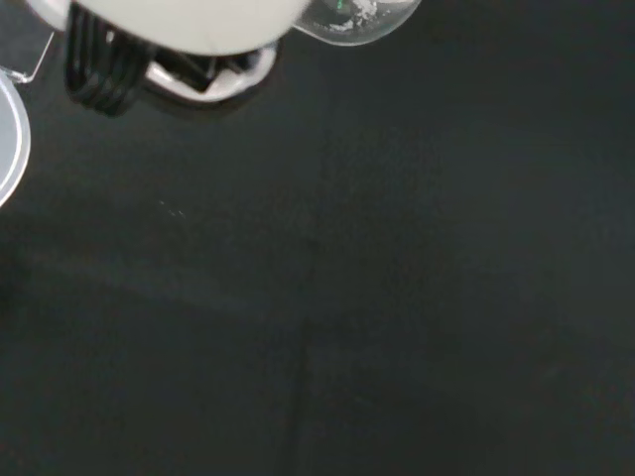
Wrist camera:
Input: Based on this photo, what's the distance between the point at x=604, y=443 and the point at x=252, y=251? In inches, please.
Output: 12.3 inches
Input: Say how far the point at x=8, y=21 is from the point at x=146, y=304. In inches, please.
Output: 8.4 inches
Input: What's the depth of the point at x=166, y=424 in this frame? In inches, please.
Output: 13.5 inches
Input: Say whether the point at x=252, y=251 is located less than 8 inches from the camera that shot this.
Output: no
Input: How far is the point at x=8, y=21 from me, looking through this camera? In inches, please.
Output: 15.8 inches
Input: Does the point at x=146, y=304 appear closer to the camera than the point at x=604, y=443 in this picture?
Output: yes
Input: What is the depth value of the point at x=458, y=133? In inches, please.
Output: 21.9 inches
